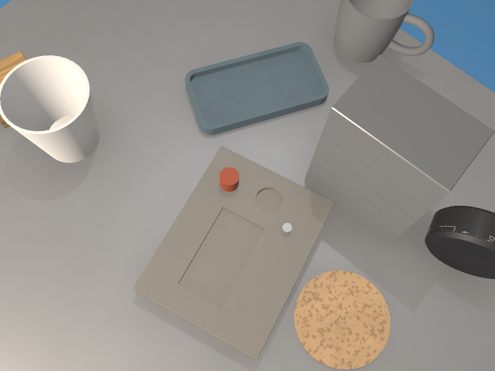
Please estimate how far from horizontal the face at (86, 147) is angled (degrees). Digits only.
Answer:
82
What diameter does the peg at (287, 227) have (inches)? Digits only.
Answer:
0.4
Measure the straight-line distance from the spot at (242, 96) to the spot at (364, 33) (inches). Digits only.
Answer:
5.9
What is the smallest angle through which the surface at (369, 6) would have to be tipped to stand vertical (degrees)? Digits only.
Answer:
6
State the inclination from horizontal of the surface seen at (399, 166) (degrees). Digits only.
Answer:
90
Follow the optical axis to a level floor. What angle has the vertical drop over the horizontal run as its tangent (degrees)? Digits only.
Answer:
68
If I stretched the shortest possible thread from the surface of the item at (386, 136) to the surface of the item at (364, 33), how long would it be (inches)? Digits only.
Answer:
3.9
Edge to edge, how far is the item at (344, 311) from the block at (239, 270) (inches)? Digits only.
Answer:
0.3
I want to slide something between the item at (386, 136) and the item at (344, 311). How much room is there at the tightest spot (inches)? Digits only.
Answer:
1.8
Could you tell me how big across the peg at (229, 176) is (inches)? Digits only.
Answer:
0.8
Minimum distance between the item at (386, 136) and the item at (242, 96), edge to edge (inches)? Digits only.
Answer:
1.9
